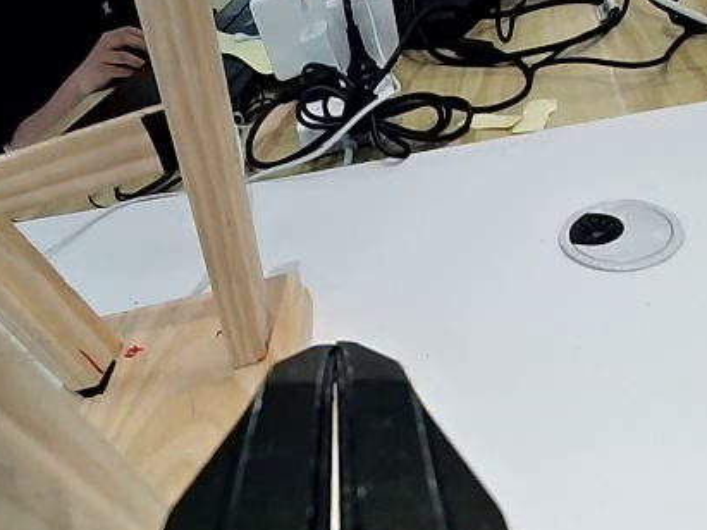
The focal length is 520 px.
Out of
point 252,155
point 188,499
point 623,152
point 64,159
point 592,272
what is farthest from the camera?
point 252,155

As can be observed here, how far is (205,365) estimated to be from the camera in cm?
25.6

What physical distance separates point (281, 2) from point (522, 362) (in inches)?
17.17

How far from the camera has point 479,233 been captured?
0.324 meters

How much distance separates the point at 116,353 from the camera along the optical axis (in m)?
0.285

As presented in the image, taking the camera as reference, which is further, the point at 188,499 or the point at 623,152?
the point at 623,152

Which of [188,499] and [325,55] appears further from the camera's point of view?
[325,55]

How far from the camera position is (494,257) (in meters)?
0.305

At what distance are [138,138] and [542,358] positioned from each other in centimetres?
20.3

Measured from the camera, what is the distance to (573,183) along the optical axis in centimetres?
33.4

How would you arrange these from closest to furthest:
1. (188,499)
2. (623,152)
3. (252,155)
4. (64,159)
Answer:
(188,499)
(64,159)
(623,152)
(252,155)

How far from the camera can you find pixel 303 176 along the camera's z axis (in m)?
0.441

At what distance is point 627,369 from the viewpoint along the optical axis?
0.754 feet

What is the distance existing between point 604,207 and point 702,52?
20.3 cm

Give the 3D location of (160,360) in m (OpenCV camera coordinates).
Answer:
(-0.103, 0.051, 0.270)

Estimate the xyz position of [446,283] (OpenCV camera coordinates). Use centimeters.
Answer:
(5.3, 1.1, 30.0)

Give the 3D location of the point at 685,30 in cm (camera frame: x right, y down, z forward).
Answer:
(26.2, -18.4, 44.9)

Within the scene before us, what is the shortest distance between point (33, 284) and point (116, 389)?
66 millimetres

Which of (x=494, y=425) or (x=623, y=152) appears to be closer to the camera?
(x=494, y=425)

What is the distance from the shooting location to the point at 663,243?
278mm

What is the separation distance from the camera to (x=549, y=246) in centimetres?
29.9

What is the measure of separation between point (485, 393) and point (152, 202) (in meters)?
0.368

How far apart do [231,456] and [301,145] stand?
1.431ft
